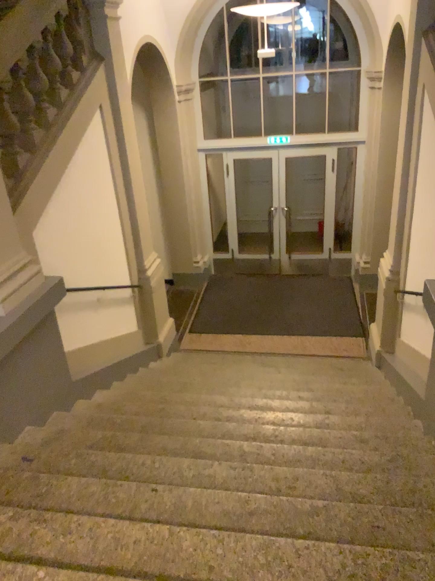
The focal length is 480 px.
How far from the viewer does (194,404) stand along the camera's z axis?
392cm

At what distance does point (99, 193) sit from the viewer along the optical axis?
466 cm

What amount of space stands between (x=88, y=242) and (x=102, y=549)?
9.96ft

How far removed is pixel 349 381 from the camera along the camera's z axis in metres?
4.72

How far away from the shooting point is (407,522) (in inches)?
80.8

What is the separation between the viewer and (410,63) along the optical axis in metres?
4.35

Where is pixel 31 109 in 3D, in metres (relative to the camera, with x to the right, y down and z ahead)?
(-1.43, -1.35, 3.75)

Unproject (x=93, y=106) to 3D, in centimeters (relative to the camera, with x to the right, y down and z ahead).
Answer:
(-116, -166, 455)

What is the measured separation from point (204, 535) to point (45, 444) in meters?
1.45

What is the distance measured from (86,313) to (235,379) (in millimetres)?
1577

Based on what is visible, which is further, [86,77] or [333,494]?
[86,77]

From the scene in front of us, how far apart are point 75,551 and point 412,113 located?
4.34m

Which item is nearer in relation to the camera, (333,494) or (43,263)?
(333,494)

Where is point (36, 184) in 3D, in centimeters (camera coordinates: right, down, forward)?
(-135, -75, 363)

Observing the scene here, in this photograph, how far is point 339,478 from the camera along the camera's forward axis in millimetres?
2496

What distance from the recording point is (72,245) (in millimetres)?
4188

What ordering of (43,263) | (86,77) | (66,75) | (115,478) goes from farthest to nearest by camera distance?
(86,77), (66,75), (43,263), (115,478)

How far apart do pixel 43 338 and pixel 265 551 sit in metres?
2.18

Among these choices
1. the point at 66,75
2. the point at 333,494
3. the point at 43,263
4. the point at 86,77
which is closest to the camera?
the point at 333,494

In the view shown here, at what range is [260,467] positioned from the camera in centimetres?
265

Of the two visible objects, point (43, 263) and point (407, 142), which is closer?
point (43, 263)

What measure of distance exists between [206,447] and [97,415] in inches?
40.4

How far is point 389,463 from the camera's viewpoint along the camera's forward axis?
2.70 meters
